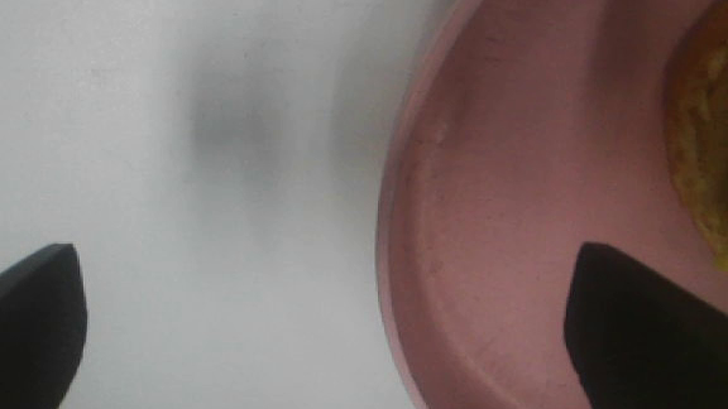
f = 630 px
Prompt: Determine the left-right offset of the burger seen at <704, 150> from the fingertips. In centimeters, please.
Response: 9.6 centimeters to the right

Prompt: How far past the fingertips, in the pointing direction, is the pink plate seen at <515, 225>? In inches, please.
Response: 2.1 inches

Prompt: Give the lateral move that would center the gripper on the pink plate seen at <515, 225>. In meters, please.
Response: 0.055 meters to the right

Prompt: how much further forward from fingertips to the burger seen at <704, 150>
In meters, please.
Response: 0.044 meters

